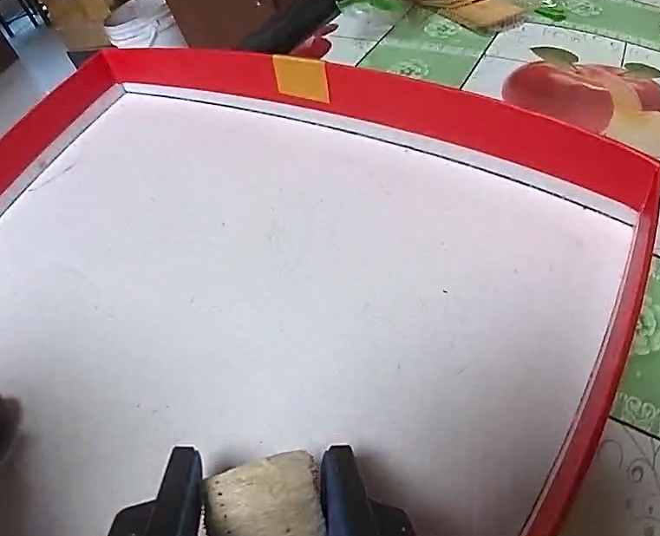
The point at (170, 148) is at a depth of 222 millimetres.
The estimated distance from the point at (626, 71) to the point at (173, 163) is 213 millimetres.
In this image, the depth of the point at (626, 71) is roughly 214 millimetres.
